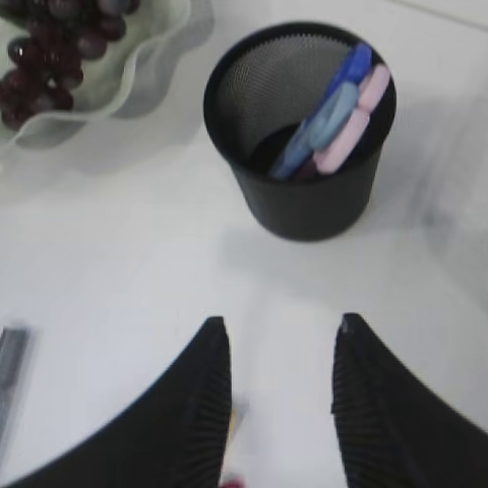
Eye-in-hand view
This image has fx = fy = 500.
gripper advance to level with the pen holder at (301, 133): 141 mm
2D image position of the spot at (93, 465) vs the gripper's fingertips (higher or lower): lower
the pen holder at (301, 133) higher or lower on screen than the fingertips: higher
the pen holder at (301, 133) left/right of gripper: right
